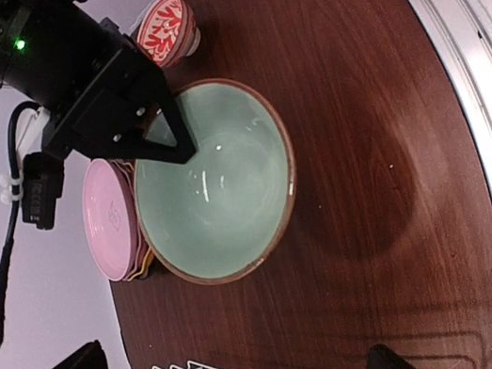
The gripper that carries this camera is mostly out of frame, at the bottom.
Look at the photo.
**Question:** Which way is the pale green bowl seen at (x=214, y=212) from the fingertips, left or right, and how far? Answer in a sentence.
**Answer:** Relative to the jaws, the side-to-side position of the pale green bowl is 0.6 inches to the left.

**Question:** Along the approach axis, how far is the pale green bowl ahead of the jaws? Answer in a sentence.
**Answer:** The approach depth from the fingertips to the pale green bowl is about 5.4 inches.

